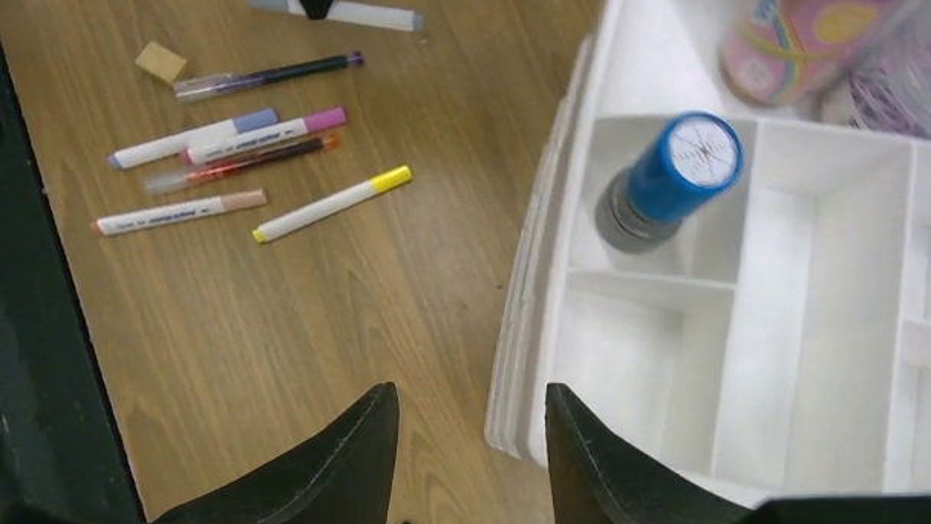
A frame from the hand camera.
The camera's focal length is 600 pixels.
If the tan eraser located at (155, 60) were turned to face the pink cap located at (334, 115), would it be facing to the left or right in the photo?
right
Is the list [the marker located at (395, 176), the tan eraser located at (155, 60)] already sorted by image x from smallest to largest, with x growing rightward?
no
